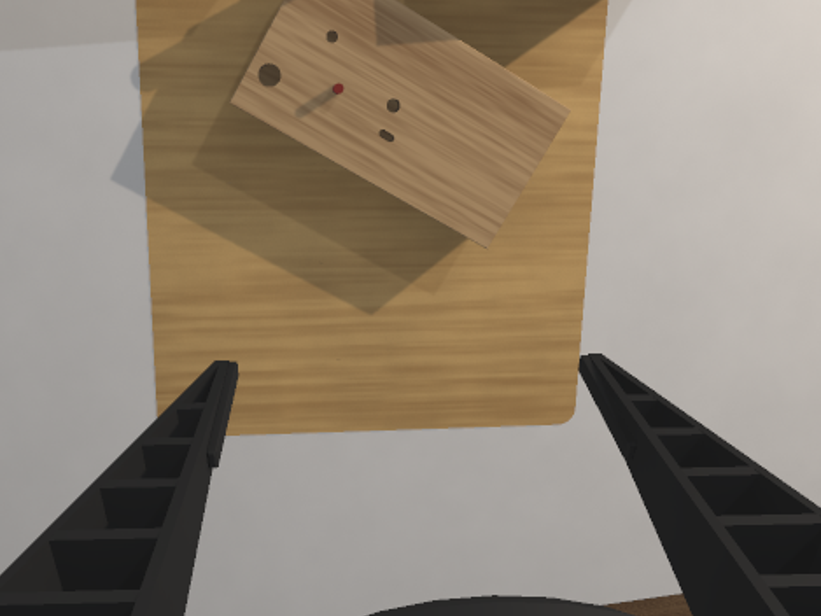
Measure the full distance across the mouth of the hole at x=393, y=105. about 0.3 inches
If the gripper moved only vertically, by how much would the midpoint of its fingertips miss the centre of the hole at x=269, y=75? about 3.3 inches
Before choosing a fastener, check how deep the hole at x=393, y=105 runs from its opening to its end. about 0.4 inches
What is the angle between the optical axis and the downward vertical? about 19°
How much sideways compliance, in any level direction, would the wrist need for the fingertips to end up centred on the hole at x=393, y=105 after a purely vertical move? about 2.6 inches
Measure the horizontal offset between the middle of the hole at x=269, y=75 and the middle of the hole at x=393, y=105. about 2.4 inches
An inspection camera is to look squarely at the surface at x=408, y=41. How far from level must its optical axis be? about 90°
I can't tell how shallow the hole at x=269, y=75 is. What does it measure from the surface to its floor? about 0.4 inches
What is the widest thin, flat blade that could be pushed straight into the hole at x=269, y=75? about 0.4 inches
